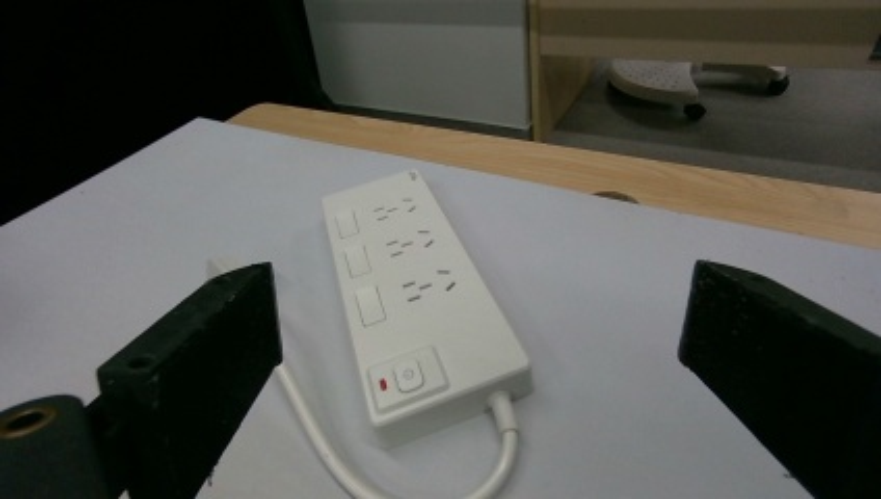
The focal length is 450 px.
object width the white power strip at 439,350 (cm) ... 8
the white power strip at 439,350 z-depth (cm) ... 24
